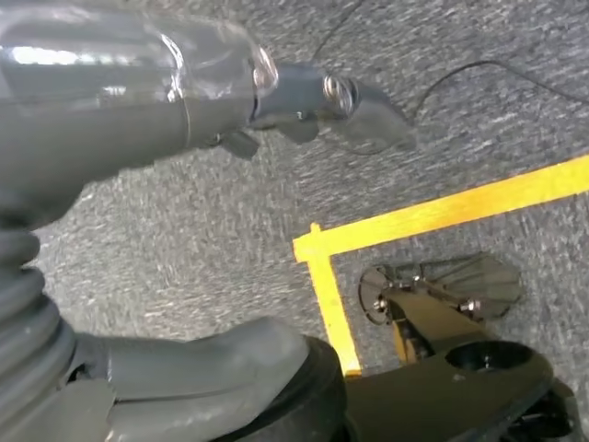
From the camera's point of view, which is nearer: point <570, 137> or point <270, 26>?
point <570, 137>
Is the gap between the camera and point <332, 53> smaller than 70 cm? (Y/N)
Y.
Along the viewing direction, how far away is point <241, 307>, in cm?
66.9
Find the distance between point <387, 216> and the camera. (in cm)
54.4
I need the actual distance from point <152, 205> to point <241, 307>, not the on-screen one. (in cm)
25.4
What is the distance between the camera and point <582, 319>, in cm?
45.1
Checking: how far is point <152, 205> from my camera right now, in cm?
74.0
